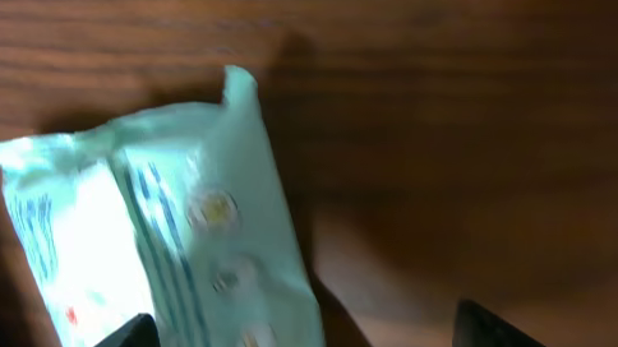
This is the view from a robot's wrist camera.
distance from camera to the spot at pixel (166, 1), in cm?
12.0 cm
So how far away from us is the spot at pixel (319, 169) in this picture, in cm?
11.8 cm
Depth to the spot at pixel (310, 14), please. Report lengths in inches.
4.6 in
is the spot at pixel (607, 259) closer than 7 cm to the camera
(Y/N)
N
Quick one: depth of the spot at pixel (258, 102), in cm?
11.8 cm
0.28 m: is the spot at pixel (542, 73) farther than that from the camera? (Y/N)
N
